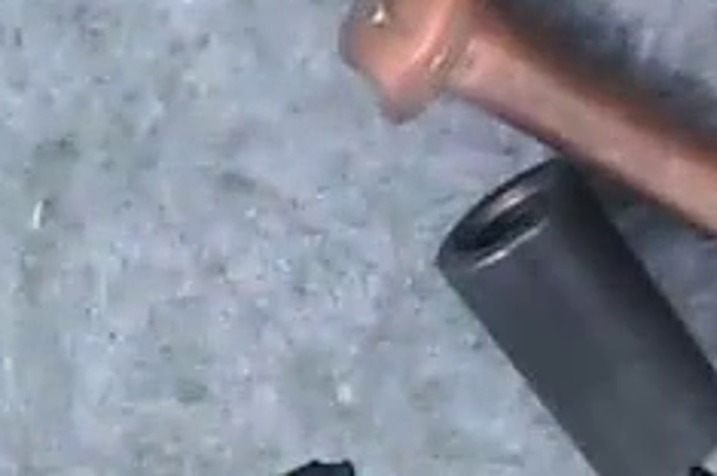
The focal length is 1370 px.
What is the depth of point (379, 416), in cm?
16.4
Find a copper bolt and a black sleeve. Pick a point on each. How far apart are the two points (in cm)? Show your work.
Copper bolt: pixel (639, 160), depth ~ 14.2 cm
Black sleeve: pixel (584, 328), depth ~ 14.3 cm
Offset in the image plane ~ 1.8 cm
Depth offset = 14.3 - 14.2 = 0.1 cm
Total distance = sqrt(offset in the image plane**2 + depth offset**2) = sqrt(1.8**2 + 0.1**2) = 1.8 cm
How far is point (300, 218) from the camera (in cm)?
15.5
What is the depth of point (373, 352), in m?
0.161
